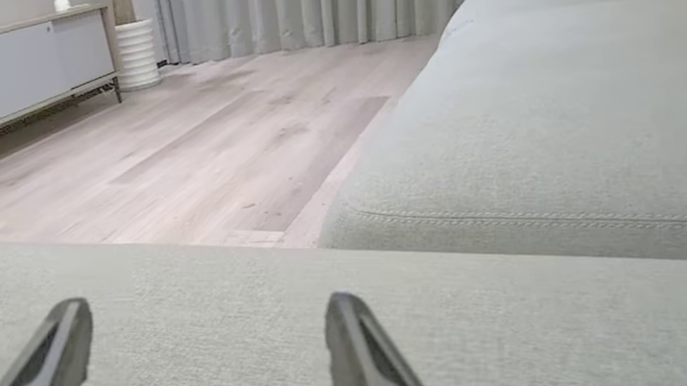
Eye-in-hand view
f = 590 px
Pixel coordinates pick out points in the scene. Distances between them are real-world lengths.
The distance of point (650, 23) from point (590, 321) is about 0.92 m.
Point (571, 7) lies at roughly 1.39 m from the camera.
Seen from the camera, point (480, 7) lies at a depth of 1.80 m.
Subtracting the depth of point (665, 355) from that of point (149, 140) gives 1.92 m.
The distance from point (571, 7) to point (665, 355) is 1.22 m.
